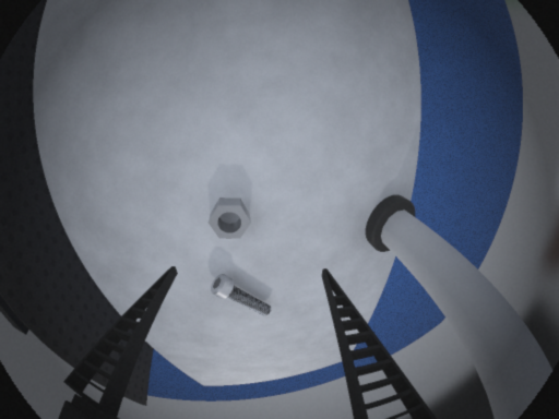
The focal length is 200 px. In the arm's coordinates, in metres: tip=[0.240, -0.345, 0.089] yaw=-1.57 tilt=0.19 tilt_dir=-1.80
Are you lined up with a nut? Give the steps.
Nut: at (226, 227)
Going straight down, the gripper lands at: (240, 216)
Gap right in the image ≈ -0.016 m
Gap up in the image ≈ -0.017 m
Image right, in the arm's axes = (cos(yaw), sin(yaw)) = (cos(-1.57), sin(-1.57)) = (0.001, -1.000)
Image up, in the arm's axes = (-sin(yaw), cos(yaw)) = (1.000, 0.001)
Move = gap right × image right + gap up × image up = -0.016 × (0.001, -1.000) + (-0.017) × (1.000, 0.001) = (-0.017, 0.016) m
Goal = tip + move = (0.240, -0.345) + (-0.017, 0.016) = (0.223, -0.329) m
Length of the move = √((-0.017)² + 0.016²) = 0.023 m
Lined up (within 0.02 m)? 0.023 ≥ 0.02, so no
